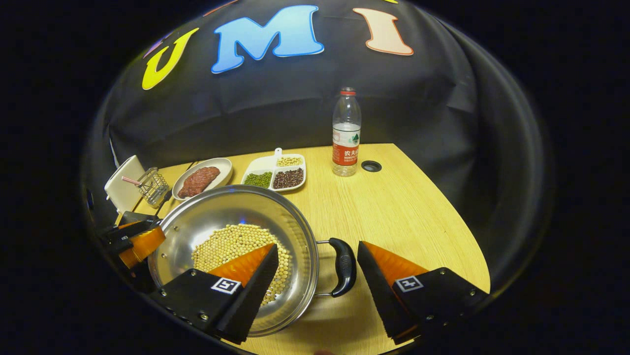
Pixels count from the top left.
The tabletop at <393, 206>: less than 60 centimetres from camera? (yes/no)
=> yes
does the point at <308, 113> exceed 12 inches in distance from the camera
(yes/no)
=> yes
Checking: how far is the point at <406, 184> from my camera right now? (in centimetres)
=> 32.6
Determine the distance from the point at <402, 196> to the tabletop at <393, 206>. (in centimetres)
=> 4.2
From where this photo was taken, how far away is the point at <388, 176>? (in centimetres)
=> 35.5
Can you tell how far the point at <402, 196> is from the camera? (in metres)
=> 0.295
